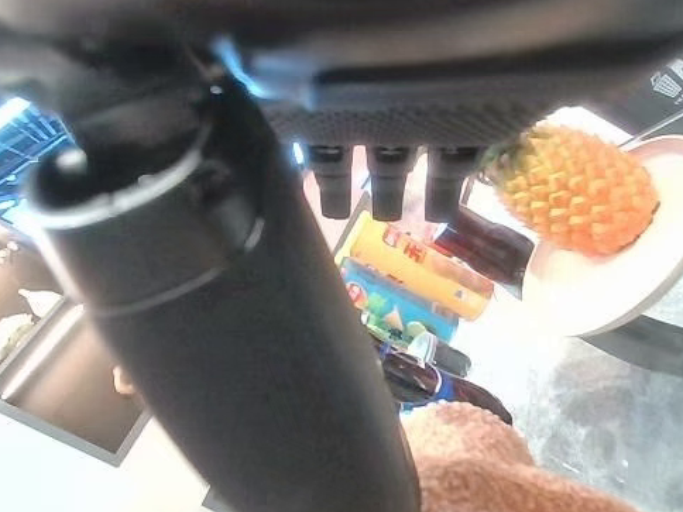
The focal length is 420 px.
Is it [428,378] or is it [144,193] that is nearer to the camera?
[144,193]

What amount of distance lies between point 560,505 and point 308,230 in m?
0.089

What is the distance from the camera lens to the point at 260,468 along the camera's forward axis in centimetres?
6.8

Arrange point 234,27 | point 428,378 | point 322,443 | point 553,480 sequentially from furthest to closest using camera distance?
point 428,378 > point 553,480 > point 322,443 > point 234,27

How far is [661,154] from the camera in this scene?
0.352 metres

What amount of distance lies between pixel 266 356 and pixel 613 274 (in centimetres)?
36.6

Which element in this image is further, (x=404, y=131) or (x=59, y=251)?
(x=404, y=131)

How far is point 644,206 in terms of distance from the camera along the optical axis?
1.079 feet

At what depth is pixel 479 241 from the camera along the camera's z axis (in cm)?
52.7

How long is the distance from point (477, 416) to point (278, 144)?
10.6 centimetres

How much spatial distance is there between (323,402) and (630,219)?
35.2cm

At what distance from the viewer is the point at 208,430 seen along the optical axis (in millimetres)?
63

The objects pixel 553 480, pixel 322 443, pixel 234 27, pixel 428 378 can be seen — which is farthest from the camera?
pixel 428 378

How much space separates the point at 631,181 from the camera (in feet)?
1.082

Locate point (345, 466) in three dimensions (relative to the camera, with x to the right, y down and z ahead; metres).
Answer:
(0.001, 0.037, 0.075)

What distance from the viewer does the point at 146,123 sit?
0.171 ft

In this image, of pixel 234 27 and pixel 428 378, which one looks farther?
pixel 428 378

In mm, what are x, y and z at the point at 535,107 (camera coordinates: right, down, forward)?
(29, -22, 61)

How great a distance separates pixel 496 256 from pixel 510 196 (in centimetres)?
18.6

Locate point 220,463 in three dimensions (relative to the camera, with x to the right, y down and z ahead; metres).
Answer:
(-0.018, 0.031, 0.065)

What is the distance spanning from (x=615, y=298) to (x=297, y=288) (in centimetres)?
34.5

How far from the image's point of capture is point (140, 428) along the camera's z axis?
54.70 inches

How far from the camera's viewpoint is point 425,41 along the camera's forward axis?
0.168ft
